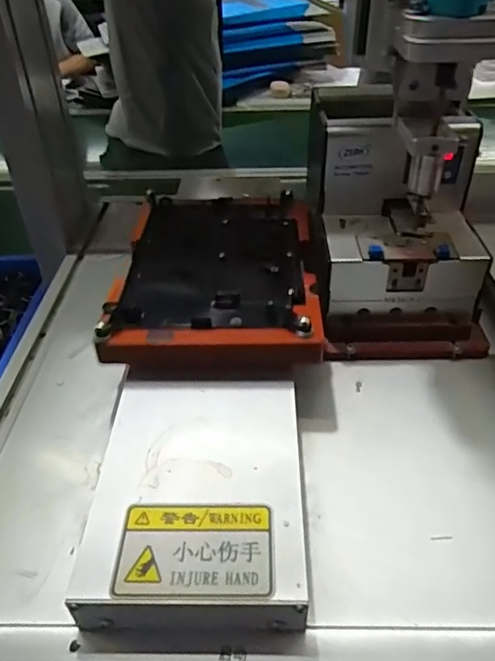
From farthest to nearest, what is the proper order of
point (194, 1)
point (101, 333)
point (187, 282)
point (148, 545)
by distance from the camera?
point (194, 1) → point (187, 282) → point (101, 333) → point (148, 545)

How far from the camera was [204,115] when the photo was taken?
1.201 metres

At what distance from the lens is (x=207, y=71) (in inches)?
45.22

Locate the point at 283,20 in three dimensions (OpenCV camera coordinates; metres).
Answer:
(0.100, -0.871, 1.487)

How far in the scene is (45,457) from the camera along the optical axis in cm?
36.4

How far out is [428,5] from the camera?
302mm

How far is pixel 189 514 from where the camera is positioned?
0.975 feet

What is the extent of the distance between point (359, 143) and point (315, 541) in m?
0.301

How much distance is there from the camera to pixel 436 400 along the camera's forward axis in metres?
0.402

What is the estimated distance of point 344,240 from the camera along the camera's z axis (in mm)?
426

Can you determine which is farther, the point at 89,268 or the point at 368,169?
the point at 89,268

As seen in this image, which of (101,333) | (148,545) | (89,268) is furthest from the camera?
(89,268)

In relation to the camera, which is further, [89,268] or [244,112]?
[244,112]

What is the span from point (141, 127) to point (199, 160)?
0.498 ft

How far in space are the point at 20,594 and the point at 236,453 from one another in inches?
5.65

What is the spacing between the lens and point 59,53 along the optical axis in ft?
6.539

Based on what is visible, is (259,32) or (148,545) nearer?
(148,545)

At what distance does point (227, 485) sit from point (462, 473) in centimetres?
16.1

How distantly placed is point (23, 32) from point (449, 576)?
0.533 m

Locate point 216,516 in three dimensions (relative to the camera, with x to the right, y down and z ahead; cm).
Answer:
(-1.7, 10.4, 29.6)

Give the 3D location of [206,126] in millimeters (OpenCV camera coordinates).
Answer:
(-94, -472, 1221)

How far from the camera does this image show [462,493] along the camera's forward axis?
1.120ft

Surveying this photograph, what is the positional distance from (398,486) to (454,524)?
4.0cm
